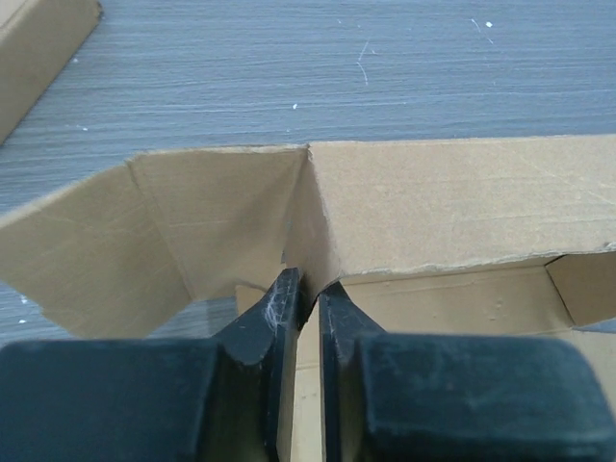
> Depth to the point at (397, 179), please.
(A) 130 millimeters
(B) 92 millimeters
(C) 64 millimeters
(A) 130 millimeters
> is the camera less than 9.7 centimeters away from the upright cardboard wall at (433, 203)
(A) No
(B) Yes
(A) No
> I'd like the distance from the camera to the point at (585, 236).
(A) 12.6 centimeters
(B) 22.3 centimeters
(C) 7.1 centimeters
(A) 12.6 centimeters
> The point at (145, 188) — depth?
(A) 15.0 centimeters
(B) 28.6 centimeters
(A) 15.0 centimeters
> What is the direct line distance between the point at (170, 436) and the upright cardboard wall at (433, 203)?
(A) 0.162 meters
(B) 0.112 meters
(B) 0.112 meters
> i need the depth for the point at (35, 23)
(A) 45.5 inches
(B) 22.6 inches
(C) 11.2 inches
(C) 11.2 inches
